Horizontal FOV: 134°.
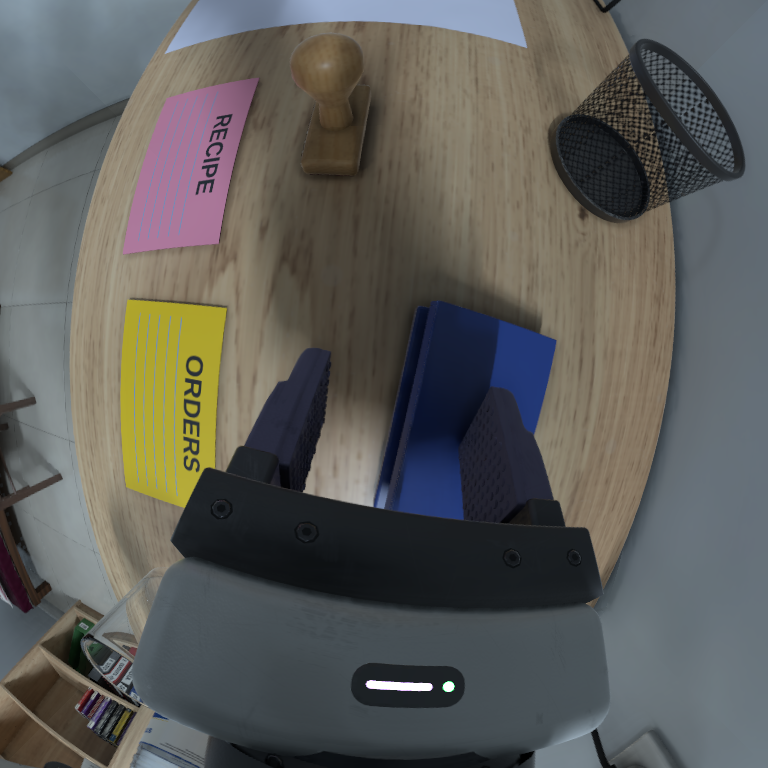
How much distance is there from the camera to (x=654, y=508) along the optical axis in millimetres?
182

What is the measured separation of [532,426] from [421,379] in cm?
7.0

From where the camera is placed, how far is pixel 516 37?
13.8 cm

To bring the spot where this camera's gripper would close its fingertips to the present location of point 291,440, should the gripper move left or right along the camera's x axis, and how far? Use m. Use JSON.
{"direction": "left", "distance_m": 0.031}

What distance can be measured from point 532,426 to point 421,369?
71 mm

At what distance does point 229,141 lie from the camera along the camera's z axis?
146 millimetres

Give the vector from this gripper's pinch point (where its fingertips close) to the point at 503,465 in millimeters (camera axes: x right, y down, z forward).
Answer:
(29, 16, -37)

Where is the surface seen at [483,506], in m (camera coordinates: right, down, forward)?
(0.033, 0.040, 0.100)

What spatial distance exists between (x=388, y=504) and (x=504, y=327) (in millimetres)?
96

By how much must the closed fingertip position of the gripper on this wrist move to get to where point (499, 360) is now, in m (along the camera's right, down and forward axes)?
(0.045, -0.019, 0.012)

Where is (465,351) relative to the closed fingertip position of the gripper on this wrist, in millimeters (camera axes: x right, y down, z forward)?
(27, -22, 6)

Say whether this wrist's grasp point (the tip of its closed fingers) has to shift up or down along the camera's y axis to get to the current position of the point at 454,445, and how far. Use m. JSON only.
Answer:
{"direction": "down", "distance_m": 0.019}

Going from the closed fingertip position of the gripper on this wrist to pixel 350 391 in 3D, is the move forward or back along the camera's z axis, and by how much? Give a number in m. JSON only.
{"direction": "forward", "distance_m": 0.040}

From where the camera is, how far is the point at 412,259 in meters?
0.163

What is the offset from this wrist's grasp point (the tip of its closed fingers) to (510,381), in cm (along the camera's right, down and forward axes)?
(5.2, -1.0, 1.6)

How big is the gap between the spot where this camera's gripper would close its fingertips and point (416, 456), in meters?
0.025

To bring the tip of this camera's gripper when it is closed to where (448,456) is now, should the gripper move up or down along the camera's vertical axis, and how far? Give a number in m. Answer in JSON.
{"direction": "down", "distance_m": 0.024}

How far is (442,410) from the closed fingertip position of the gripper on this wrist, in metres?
0.019

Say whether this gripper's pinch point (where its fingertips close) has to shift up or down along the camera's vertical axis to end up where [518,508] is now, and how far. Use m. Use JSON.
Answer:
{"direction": "down", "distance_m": 0.026}

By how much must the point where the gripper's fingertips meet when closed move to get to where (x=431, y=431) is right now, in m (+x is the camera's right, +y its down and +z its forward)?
(0.013, 0.012, 0.008)
